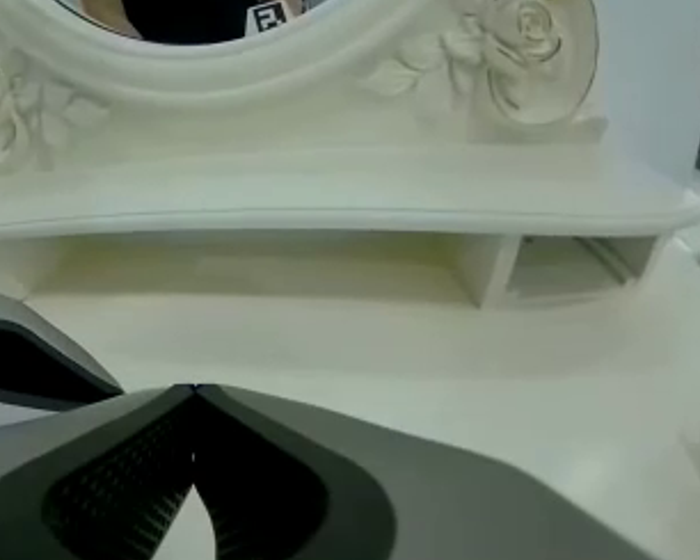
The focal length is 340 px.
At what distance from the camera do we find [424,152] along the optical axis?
11.30 inches

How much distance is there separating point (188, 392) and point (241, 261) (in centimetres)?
21.0

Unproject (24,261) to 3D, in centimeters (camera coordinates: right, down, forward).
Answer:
(-27.2, -0.5, 20.8)

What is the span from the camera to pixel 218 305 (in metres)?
0.26

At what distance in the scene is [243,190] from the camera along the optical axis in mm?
214

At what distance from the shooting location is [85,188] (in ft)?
0.71

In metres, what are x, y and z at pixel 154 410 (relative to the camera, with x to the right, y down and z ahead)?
(-0.051, 0.039, 0.086)

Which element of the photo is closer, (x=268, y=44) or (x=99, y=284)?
(x=268, y=44)

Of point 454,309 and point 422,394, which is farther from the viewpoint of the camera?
point 454,309

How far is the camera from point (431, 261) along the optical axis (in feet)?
1.04

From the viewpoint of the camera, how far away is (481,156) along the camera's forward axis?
0.28 m

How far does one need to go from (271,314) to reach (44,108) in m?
0.29

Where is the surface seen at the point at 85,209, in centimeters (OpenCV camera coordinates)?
(-17.3, -4.4, 18.1)

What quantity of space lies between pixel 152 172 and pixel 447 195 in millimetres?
227

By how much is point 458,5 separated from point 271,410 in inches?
11.78

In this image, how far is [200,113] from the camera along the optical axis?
24.2cm

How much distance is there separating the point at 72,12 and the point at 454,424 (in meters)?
0.42

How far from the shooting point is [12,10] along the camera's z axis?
138 millimetres

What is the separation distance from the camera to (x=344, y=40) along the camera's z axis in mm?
224

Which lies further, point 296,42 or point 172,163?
point 172,163

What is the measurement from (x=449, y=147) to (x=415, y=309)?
0.14 meters
